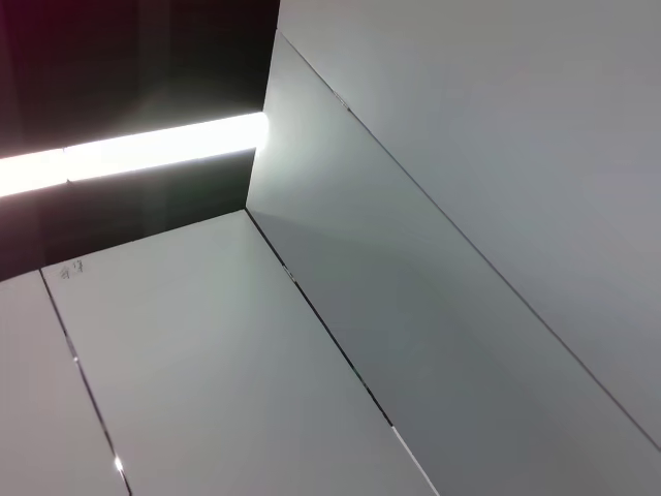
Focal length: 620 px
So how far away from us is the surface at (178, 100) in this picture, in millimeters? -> It's about 2807 millimeters away.
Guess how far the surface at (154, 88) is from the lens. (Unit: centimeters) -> About 268.9 centimeters from the camera.
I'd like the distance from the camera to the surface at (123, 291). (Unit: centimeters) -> Close to 111.2 centimeters.
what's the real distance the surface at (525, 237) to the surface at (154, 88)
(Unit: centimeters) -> 230.9 centimeters
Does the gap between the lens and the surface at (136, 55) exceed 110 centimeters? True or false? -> true
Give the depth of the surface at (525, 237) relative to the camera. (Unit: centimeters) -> It's about 71.8 centimeters away.
